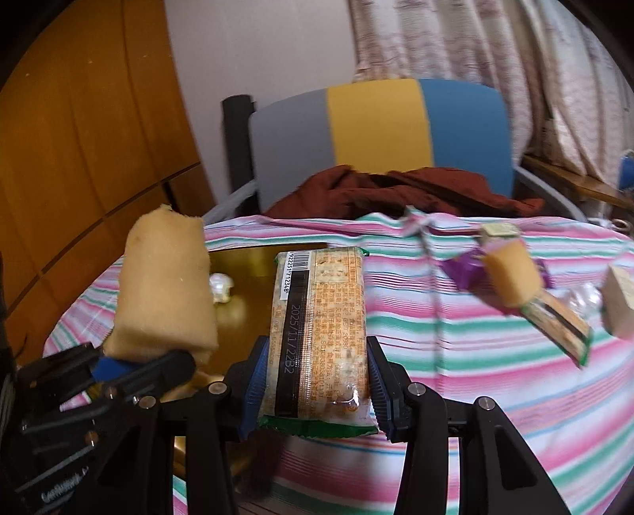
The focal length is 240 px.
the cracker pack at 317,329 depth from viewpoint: 11 cm
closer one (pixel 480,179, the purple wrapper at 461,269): the purple wrapper at 461,269
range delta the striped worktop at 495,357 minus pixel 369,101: -57 cm
